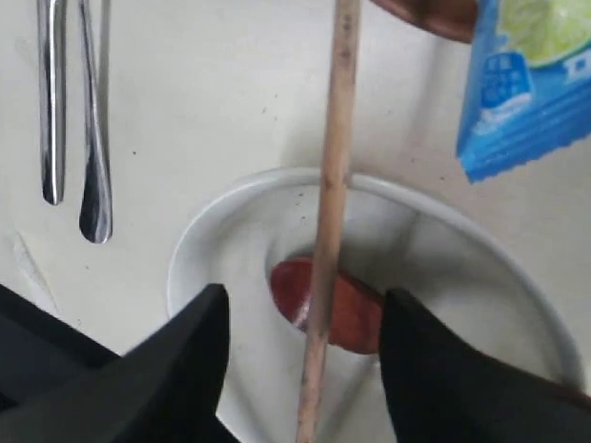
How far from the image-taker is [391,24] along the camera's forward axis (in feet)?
0.474

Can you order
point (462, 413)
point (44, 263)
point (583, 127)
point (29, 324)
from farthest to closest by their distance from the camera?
point (29, 324) → point (44, 263) → point (583, 127) → point (462, 413)

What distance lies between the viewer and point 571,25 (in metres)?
0.081

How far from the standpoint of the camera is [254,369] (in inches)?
7.56

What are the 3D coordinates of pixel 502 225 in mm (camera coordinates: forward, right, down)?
(159, 69, 1)

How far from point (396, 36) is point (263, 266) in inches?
3.84

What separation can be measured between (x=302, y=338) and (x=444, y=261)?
0.073 m

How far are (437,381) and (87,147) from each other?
7.98 inches

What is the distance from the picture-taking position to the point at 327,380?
205mm

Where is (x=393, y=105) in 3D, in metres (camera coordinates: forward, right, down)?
(0.156, 0.033, -0.039)

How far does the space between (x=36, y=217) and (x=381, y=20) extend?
22.5 centimetres

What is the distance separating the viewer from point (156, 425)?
0.213 ft

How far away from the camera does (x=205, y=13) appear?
17.0cm

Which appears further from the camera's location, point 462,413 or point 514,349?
point 514,349

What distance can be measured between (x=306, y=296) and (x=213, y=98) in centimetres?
8.6

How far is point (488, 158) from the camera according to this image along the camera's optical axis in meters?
0.104

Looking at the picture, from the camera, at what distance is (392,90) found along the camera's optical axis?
15.4cm

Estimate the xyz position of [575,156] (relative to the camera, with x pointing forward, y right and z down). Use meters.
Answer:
(0.141, 0.083, -0.019)

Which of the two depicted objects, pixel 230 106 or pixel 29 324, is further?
pixel 29 324

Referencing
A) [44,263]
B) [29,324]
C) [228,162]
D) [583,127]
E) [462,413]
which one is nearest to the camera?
[462,413]

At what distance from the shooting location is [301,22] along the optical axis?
15.6 centimetres

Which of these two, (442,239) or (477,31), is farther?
(442,239)

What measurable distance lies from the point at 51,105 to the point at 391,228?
169 mm
